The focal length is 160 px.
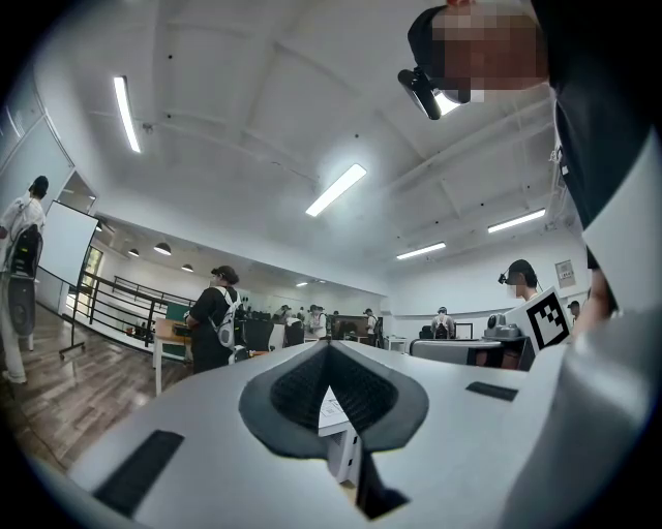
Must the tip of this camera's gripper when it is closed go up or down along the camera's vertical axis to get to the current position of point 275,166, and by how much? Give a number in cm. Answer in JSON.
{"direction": "up", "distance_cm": 193.0}

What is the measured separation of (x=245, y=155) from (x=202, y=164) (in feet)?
3.71

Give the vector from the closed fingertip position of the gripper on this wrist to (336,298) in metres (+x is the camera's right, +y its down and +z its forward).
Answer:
(0.335, 1.395, 6.621)

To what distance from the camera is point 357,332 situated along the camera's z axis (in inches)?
227.50

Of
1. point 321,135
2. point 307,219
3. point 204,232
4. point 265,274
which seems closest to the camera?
point 321,135

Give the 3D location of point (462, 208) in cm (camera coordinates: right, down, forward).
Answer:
(292.6, -124.7, 268.8)

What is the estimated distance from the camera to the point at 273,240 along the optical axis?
344.7 centimetres

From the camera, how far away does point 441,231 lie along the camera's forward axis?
11.652ft

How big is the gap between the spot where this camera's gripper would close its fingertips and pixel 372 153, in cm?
292.5

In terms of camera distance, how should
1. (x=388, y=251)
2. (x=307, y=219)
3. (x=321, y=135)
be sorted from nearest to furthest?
(x=321, y=135) → (x=307, y=219) → (x=388, y=251)

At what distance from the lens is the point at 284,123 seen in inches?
73.90

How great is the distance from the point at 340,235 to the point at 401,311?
10.780ft

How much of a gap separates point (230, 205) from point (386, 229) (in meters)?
3.81

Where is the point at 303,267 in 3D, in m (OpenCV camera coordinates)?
(-0.611, 0.049, 3.746)

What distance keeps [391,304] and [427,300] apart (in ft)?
4.21

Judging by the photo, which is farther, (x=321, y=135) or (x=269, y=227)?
(x=269, y=227)

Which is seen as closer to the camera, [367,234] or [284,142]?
[284,142]

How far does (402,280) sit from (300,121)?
5270 millimetres

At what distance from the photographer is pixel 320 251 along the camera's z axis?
13.646 ft

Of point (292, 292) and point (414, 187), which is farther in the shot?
point (292, 292)

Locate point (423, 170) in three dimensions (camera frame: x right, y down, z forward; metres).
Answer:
(1.643, -1.638, 2.229)

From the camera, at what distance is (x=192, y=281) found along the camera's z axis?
18.746ft

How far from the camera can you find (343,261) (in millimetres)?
4574

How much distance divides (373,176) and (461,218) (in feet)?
7.86

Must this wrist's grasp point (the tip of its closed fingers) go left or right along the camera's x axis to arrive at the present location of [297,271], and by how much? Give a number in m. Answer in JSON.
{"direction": "left", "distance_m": 0.747}

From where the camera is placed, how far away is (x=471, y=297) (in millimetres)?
3436

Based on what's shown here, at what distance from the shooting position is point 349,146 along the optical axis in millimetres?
2159
